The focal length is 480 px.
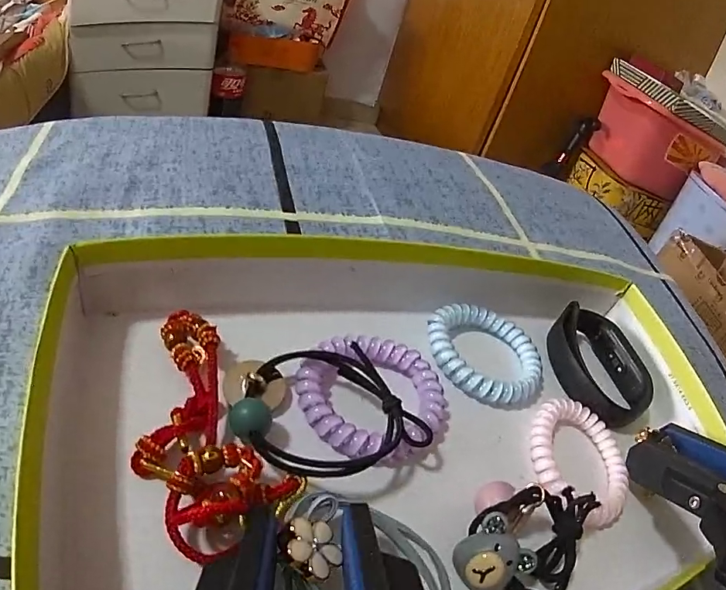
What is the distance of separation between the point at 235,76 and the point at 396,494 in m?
1.42

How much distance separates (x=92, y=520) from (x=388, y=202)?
22.5 centimetres

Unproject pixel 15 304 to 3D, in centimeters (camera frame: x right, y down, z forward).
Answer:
(-13.5, -0.3, 15.2)

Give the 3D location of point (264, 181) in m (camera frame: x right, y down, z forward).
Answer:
(-0.053, -0.065, 0.259)

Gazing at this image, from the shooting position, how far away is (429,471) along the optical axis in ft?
0.49

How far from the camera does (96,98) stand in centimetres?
105.5

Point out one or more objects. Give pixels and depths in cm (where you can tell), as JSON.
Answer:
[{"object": "tray", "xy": [39, 406], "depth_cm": 10.0}, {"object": "flower hair tie", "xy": [308, 546]}]

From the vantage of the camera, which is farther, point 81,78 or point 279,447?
point 81,78

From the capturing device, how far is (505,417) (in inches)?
7.02

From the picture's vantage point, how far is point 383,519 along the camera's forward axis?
132 millimetres

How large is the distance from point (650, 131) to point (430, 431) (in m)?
1.01

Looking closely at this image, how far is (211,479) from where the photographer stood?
0.12 m

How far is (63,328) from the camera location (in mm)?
128

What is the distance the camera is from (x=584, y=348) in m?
0.23

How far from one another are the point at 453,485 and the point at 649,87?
1.03 meters

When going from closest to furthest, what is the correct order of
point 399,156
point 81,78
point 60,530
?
1. point 60,530
2. point 399,156
3. point 81,78

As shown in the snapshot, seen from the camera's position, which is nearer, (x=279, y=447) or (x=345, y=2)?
(x=279, y=447)

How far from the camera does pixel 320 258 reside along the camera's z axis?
0.18 m
